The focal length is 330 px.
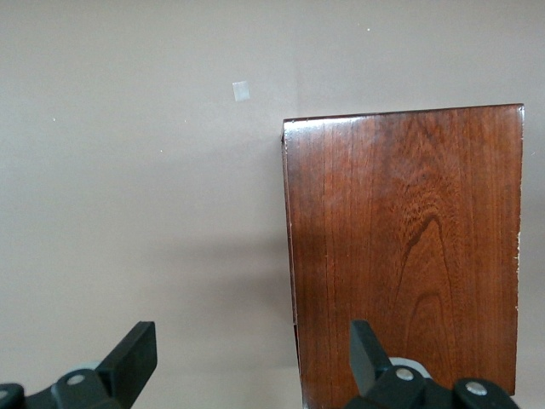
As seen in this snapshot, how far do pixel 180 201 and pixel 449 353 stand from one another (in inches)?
17.60

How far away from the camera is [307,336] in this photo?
37.9 cm

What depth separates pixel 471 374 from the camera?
15.31 inches

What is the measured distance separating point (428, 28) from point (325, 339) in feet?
1.663

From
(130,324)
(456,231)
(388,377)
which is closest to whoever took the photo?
(388,377)

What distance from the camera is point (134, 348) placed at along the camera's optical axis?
0.129 metres

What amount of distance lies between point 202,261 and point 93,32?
1.354 ft

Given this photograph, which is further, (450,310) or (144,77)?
(144,77)

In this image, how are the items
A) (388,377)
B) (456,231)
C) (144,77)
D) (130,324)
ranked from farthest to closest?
(130,324)
(144,77)
(456,231)
(388,377)

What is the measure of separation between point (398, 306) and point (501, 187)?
173 millimetres

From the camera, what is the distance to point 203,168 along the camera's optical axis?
557mm

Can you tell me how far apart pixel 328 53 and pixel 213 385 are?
0.621 metres

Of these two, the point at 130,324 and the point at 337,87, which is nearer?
the point at 337,87

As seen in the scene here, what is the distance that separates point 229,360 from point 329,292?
1.085 ft

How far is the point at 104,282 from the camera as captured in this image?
1.906 ft

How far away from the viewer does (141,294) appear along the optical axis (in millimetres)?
585

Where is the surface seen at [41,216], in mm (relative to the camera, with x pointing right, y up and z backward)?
(-403, -13, -564)

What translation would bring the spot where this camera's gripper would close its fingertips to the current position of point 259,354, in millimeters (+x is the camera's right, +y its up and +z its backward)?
(-19, -205, -439)

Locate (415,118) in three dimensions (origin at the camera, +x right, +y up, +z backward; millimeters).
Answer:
(148, 94, -347)

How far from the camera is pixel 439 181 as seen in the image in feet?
1.169

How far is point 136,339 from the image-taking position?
13.3cm

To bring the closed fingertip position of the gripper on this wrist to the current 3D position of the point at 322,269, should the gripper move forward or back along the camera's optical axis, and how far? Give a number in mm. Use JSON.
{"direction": "forward", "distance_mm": 203}

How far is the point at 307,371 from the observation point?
38.5 centimetres

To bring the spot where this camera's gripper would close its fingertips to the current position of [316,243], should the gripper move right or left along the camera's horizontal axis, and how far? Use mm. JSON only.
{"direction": "right", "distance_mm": 56}

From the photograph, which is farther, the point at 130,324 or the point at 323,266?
the point at 130,324

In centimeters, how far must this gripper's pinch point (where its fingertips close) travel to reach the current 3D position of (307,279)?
21.0

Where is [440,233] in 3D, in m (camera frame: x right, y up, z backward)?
(0.184, -0.028, -0.364)
